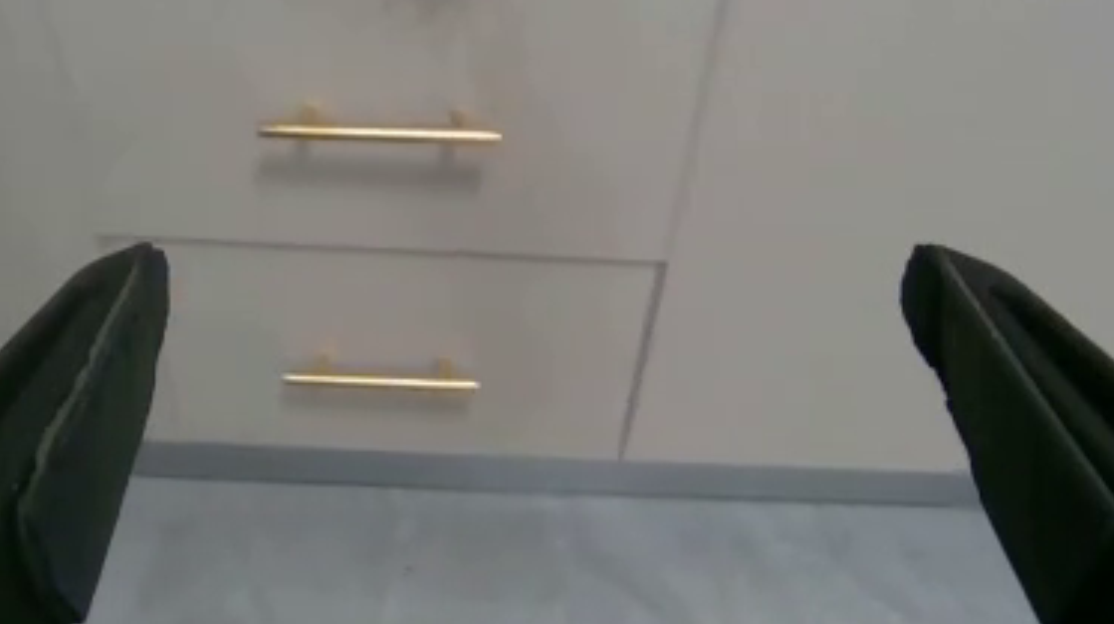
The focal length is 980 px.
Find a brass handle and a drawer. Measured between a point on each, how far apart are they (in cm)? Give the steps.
Brass handle: pixel (333, 380), depth: about 72.9 cm
Drawer: pixel (225, 28), depth: about 57.7 cm
Gap across the image: about 22.6 cm
Depth gap = 72.9 - 57.7 = 15.2 cm
Straight-line distance = sqrt(gap across the image^2 + depth gap^2) = sqrt(22.6^2 + 15.2^2) = 27.2 cm
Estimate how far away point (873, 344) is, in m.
0.719
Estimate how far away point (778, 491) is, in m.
0.896
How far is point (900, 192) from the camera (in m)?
0.639
